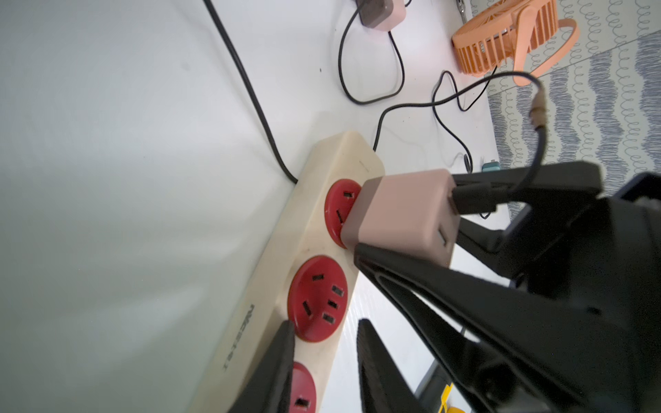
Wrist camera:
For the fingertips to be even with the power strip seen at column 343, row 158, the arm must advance 60 mm.
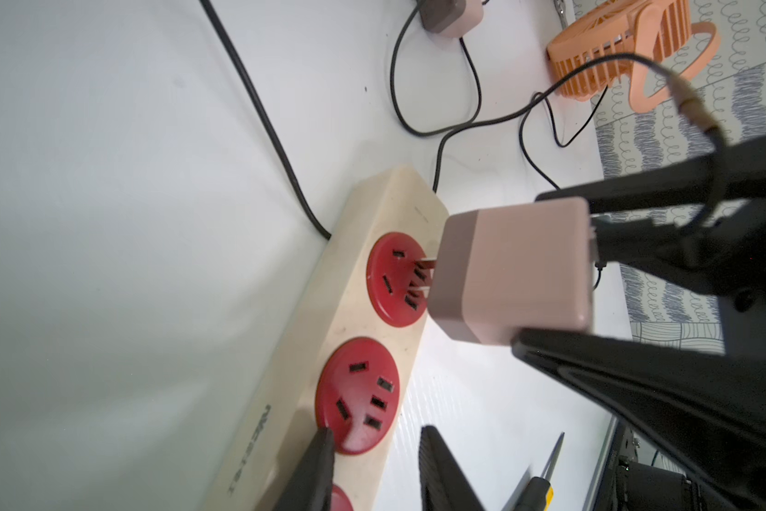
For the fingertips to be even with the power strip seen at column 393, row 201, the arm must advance 62 mm.
